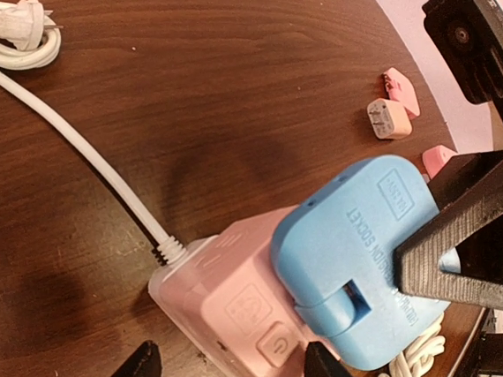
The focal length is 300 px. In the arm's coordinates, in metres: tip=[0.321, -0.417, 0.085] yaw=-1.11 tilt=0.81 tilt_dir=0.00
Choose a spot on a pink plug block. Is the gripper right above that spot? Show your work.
Pink plug block: pixel (434, 158)
Going straight down, the gripper lands at: (232, 356)
Offset right in the image: about 0.321 m
Offset up in the image: about 0.171 m
Image right, in the arm's axes = (cos(yaw), sin(yaw)) = (cos(-1.11), sin(-1.11)) = (0.445, -0.896)
Image up, in the arm's axes = (-sin(yaw), cos(yaw)) = (0.896, 0.445)
Move = offset right * image right + offset up * image up = 0.321 * (0.445, -0.896) + 0.171 * (0.896, 0.445) = (0.296, -0.212) m
New position = tip + move = (0.321, -0.417) + (0.296, -0.212) = (0.617, -0.629) m
Distance to move = sqrt(0.296^2 + (-0.212)^2) = 0.364 m
Lined up (within 0.02 m)? 0.364 >= 0.02, so no
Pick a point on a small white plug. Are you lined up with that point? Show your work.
Small white plug: pixel (20, 24)
Going straight down, the gripper lands at: (232, 356)
Offset right in the image: about -0.116 m
Offset up in the image: about 0.154 m
Image right, in the arm's axes = (cos(yaw), sin(yaw)) = (cos(-1.11), sin(-1.11)) = (0.445, -0.896)
Image up, in the arm's axes = (-sin(yaw), cos(yaw)) = (0.896, 0.445)
Move = offset right * image right + offset up * image up = -0.116 * (0.445, -0.896) + 0.154 * (0.896, 0.445) = (0.086, 0.172) m
New position = tip + move = (0.321, -0.417) + (0.086, 0.172) = (0.407, -0.245) m
Distance to move = sqrt(0.086^2 + 0.172^2) = 0.192 m
Lined up (within 0.02 m)? 0.192 >= 0.02, so no
